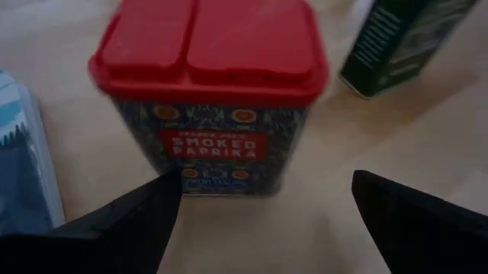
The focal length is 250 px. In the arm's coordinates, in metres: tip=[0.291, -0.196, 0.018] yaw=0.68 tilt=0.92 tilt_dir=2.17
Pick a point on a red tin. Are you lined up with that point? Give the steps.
Red tin: at (210, 90)
Where the gripper would land if lowered straight down: (268, 182)
Gap right in the picture ≈ -0.024 m
Gap up in the picture ≈ 0.002 m
Picture right, in the arm's axes = (cos(yaw), sin(yaw)) = (cos(0.68), sin(0.68)) = (0.778, 0.629)
Picture up, in the arm's axes = (-sin(yaw), cos(yaw)) = (-0.629, 0.778)
Move = gap right × picture right + gap up × picture up = -0.024 × (0.778, 0.629) + 0.002 × (-0.629, 0.778) = (-0.020, -0.014) m
New position = tip + move = (0.291, -0.196) + (-0.020, -0.014) = (0.271, -0.210) m
Distance to move = √((-0.020)² + (-0.014)²) = 0.024 m
Lined up (within 0.02 m)? 0.024 ≥ 0.02, so no
